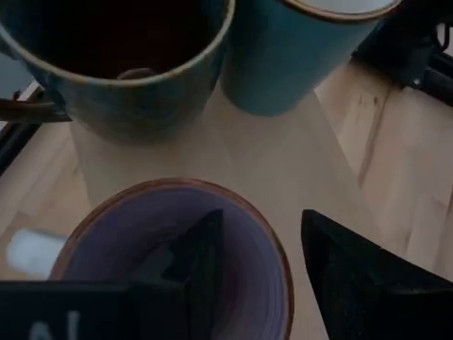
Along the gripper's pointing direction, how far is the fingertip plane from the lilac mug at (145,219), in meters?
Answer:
For the fingertips to be even with the lilac mug at (145,219), the arm must advance 0.007 m.
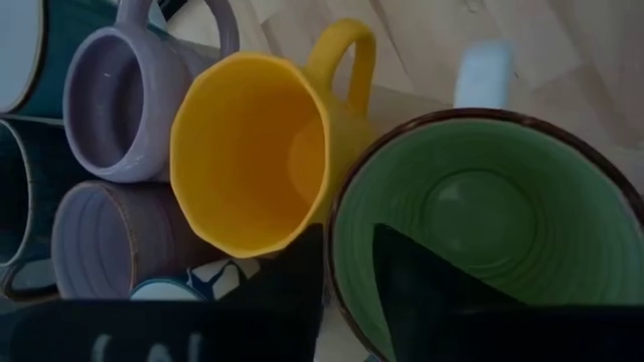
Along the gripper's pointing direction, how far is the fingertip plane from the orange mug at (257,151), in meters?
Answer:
For the fingertips to be even with the orange mug at (257,151), the arm must advance 0.099 m.
